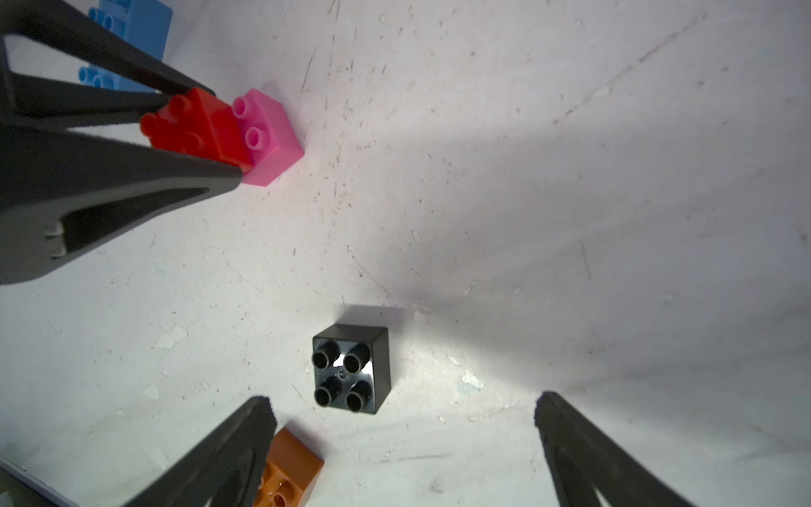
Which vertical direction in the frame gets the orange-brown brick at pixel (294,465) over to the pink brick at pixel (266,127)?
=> up
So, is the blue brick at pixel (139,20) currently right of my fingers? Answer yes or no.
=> no
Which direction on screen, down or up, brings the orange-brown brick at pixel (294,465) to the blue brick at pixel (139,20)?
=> up
